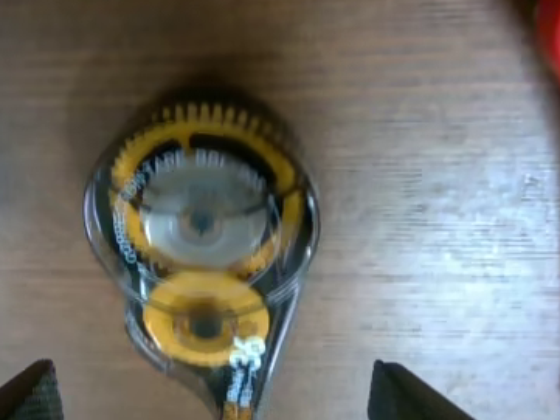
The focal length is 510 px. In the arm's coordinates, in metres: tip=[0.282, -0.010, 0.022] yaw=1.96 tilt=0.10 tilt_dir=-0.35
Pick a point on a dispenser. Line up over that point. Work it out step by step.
Dispenser: pixel (199, 234)
Going straight down, the gripper lands at: (224, 316)
Gap right in the picture ≈ -0.006 m
Gap up in the picture ≈ 0.021 m
Picture right, in the arm's axes = (cos(yaw), sin(yaw)) = (cos(1.96), sin(1.96)) = (-0.379, 0.925)
Picture up, in the arm's axes = (-sin(yaw), cos(yaw)) = (-0.925, -0.379)
Move = gap right * picture right + gap up * picture up = -0.006 * (-0.379, 0.925) + 0.021 * (-0.925, -0.379) = (-0.017, -0.014) m
Goal = tip + move = (0.282, -0.010) + (-0.017, -0.014) = (0.265, -0.024) m
Distance to move = sqrt((-0.017)^2 + (-0.014)^2) = 0.022 m
Lined up to begin with (within 0.02 m)? 0.022 >= 0.02, so no
